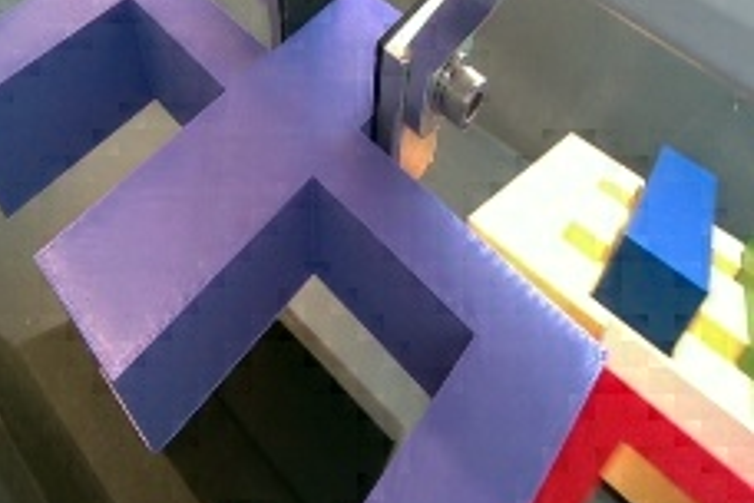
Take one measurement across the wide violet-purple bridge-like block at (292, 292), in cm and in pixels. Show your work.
True span ≈ 7.4 cm
Endpoints: (121, 397), (437, 204)
Span in pixels = √((437 − 121)² + (397 − 204)²) = 370 px
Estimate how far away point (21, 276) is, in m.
0.216
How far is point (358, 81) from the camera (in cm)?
13.5
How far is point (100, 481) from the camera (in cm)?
16.1
